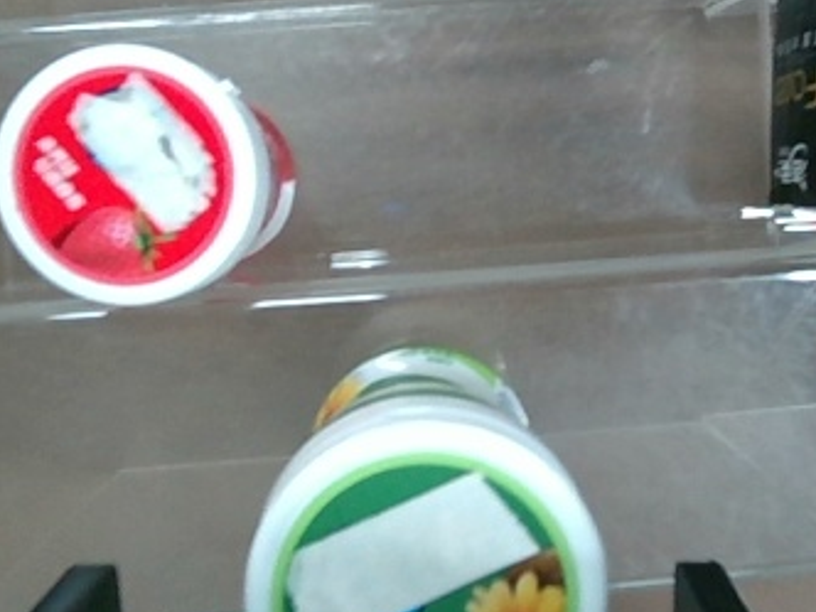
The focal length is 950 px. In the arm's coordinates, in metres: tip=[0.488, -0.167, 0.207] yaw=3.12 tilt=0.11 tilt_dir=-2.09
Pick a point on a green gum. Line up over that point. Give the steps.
Green gum: pixel (426, 583)
Where the gripper would land: (401, 577)
Gap right in the picture ≈ 0.004 m
Gap up in the picture ≈ 0.005 m
Picture right, in the arm's axes = (cos(yaw), sin(yaw)) = (cos(3.12), sin(3.12)) = (-1.000, 0.022)
Picture up, in the arm's axes = (-sin(yaw), cos(yaw)) = (-0.022, -1.000)
Move = gap right * picture right + gap up * picture up = 0.004 * (-1.000, 0.022) + 0.005 * (-0.022, -1.000) = (-0.004, -0.005) m
Goal = tip + move = (0.488, -0.167) + (-0.004, -0.005) = (0.484, -0.172) m
Distance to move = sqrt((-0.004)^2 + (-0.005)^2) = 0.006 m
Already lined up (within 0.02 m)? 0.006 < 0.02, so yes
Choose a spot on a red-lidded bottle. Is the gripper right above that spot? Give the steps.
Red-lidded bottle: pixel (131, 173)
Where the gripper would land: (401, 577)
Gap right in the picture ≈ -0.055 m
Gap up in the picture ≈ 0.070 m
Picture right, in the arm's axes = (cos(yaw), sin(yaw)) = (cos(3.12), sin(3.12)) = (-1.000, 0.022)
Picture up, in the arm's axes = (-sin(yaw), cos(yaw)) = (-0.022, -1.000)
Move = gap right * picture right + gap up * picture up = -0.055 * (-1.000, 0.022) + 0.070 * (-0.022, -1.000) = (0.053, -0.071) m
Goal = tip + move = (0.488, -0.167) + (0.053, -0.071) = (0.541, -0.238) m
Distance to move = sqrt(0.053^2 + (-0.071)^2) = 0.089 m
Lined up (within 0.02 m)? 0.089 >= 0.02, so no
